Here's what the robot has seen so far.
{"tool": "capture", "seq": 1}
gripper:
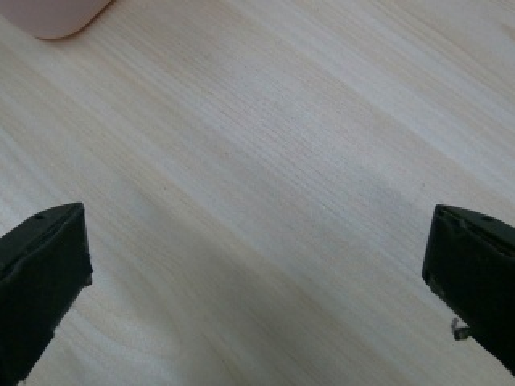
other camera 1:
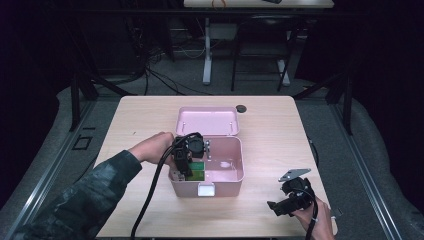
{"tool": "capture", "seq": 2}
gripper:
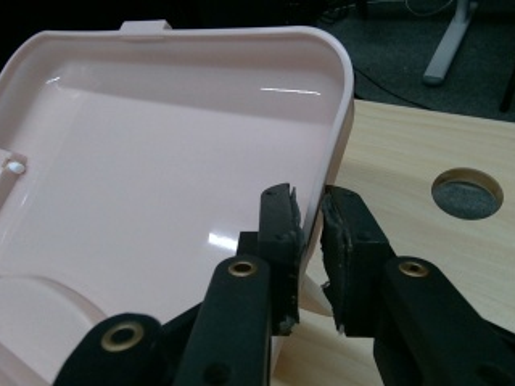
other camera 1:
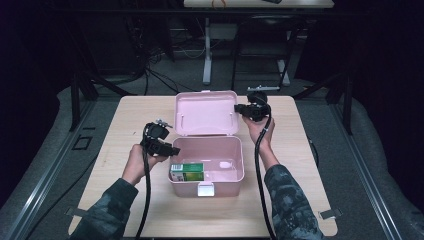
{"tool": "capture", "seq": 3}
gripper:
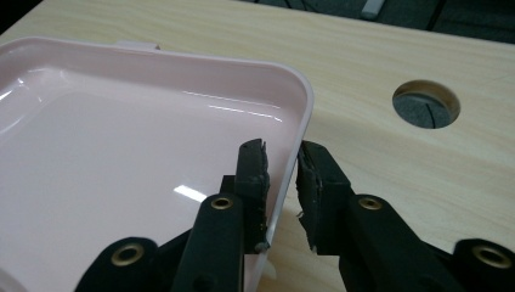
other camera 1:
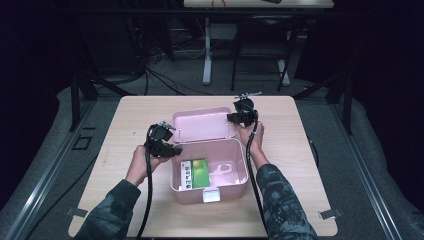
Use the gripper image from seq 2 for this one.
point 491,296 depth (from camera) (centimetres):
21.4
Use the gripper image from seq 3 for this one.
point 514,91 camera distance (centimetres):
20.8
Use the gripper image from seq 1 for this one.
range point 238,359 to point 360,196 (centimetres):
7.8
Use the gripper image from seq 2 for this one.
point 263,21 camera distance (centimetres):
149.5
